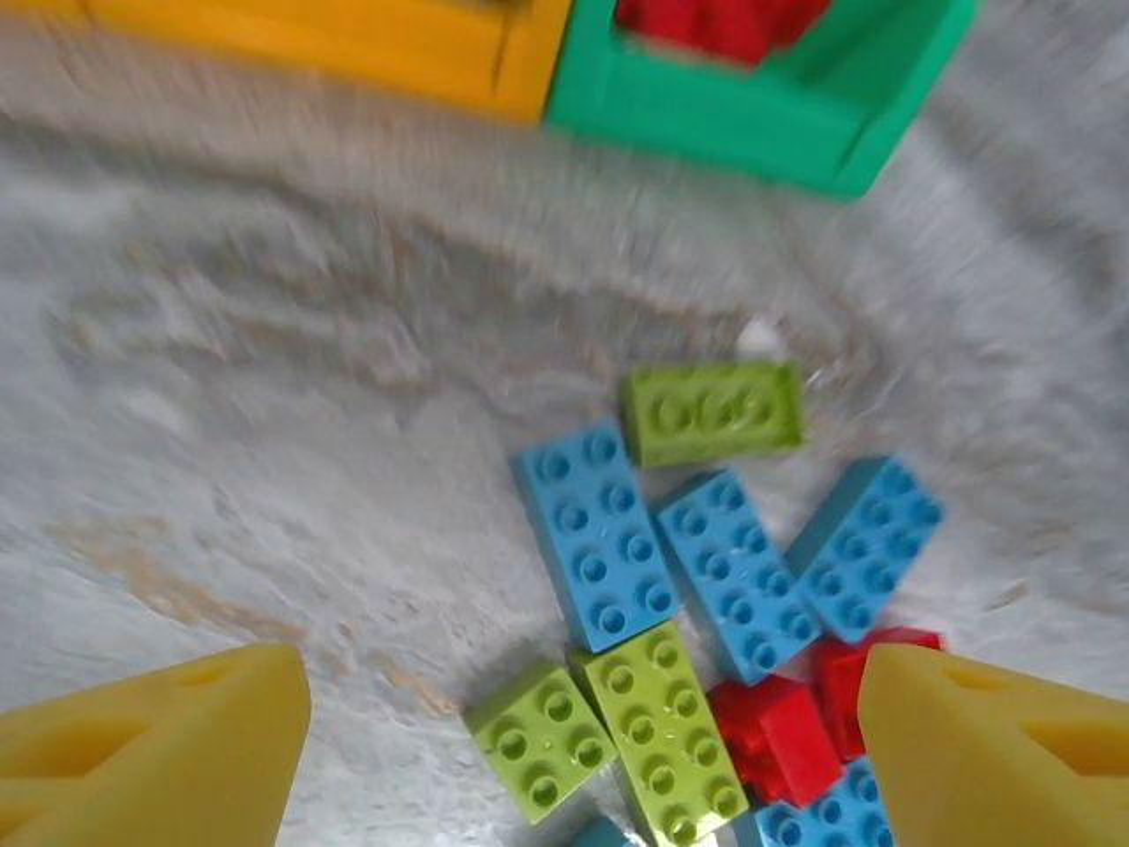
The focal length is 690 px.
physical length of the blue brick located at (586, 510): 2.5 inches
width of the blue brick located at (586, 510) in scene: 1.3 inches
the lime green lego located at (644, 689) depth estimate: 8.2 inches
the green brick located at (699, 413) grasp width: 1.3 inches
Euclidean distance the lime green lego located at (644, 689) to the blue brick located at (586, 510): 2.2 inches
